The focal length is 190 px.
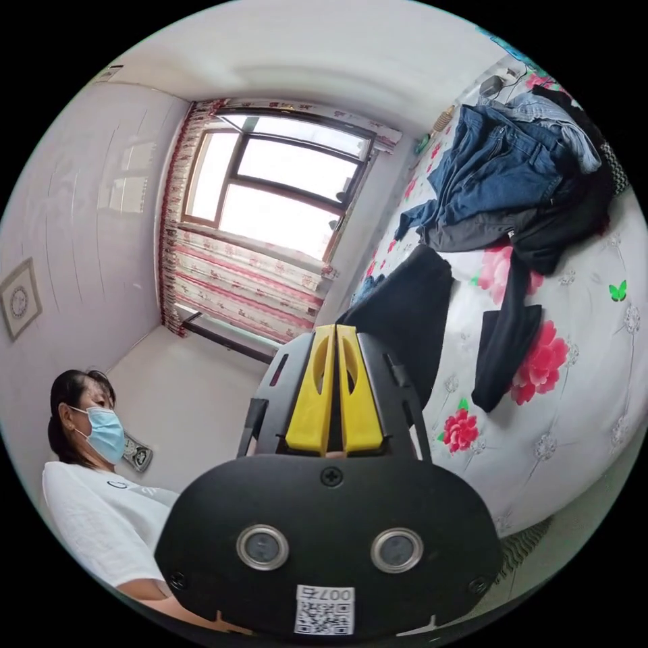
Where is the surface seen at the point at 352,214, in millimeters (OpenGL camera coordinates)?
(288, 1246, -1815)

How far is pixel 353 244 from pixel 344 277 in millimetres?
420

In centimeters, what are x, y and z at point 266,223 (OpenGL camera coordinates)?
(-76.2, 137.8, -217.5)

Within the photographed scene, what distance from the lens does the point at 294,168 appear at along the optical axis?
1.819m

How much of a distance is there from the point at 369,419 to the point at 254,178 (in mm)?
2806

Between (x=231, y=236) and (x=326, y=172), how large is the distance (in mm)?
1404

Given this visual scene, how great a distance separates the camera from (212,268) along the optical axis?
2218 millimetres

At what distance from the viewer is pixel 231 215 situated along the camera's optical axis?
82.61 inches

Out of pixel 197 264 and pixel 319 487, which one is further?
pixel 197 264

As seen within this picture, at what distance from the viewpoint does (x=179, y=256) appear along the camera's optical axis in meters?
2.101

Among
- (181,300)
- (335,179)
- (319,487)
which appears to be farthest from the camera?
(181,300)

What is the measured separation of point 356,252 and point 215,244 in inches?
68.99

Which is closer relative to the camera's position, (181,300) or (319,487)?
(319,487)

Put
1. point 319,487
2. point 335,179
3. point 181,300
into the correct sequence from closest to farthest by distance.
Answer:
point 319,487 < point 335,179 < point 181,300

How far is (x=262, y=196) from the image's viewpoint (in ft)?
6.508

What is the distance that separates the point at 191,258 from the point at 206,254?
0.284 metres

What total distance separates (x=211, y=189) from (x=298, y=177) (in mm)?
1210

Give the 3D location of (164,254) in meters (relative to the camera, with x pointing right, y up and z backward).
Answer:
(-2.317, 1.076, -2.004)

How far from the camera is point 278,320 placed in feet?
8.547

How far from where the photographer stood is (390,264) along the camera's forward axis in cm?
128.6

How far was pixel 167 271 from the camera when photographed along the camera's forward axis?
2148 millimetres

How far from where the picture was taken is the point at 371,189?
64.61 inches
